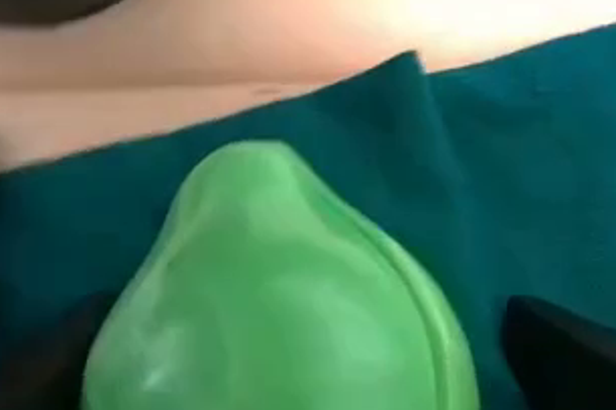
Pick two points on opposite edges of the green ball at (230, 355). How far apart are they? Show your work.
Real size: about 4.7 cm
Edge pixels: (89, 355), (469, 355)
Size in the image = 469 - 89 = 380 px
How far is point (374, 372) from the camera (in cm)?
7.1
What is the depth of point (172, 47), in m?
0.125
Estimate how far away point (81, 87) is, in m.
0.124
